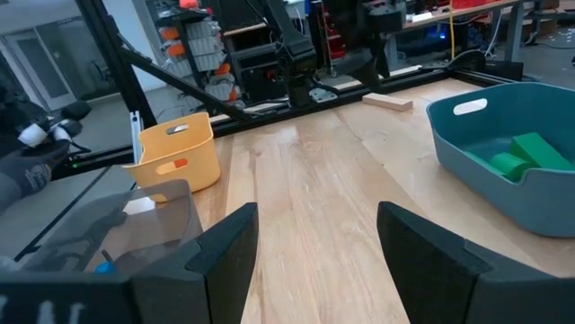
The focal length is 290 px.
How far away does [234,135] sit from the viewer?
67.1 cm

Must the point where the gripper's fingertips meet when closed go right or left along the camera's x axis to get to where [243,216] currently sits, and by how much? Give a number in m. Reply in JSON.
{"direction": "left", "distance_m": 0.025}

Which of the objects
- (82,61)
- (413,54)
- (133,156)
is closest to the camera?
(133,156)

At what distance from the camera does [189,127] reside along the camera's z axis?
601 mm

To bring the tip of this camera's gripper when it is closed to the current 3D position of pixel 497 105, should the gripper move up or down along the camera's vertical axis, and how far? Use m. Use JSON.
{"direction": "up", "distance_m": 0.096}

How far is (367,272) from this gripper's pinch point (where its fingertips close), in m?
0.19

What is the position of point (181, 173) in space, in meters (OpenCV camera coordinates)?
(-0.164, 0.016, 0.443)

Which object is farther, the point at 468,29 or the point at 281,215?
the point at 468,29

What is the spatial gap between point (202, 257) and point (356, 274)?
0.772ft

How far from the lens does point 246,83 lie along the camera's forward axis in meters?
3.58

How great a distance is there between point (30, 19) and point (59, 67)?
27.82 inches

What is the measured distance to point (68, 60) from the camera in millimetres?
4653

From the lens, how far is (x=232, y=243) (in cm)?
7.2

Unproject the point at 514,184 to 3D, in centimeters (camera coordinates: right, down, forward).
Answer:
(20.4, 2.0, 25.9)

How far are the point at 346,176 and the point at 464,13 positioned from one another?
100.57 inches

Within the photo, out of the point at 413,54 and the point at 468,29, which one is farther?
the point at 468,29

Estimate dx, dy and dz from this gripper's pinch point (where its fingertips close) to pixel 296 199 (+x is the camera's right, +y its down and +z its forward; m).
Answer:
(0.000, 0.031, 0.284)

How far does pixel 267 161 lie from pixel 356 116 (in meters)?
0.22

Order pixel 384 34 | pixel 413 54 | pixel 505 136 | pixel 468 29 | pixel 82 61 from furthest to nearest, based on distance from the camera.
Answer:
pixel 82 61
pixel 468 29
pixel 413 54
pixel 384 34
pixel 505 136

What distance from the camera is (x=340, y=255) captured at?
11.47 inches

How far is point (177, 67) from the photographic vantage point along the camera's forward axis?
242.2cm

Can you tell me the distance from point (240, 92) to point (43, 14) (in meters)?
3.50

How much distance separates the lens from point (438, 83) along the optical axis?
67.2cm

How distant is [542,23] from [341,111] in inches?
167.25

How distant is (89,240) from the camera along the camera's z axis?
1.112 feet

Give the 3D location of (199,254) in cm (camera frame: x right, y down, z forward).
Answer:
(-2.0, 2.0, 6.5)
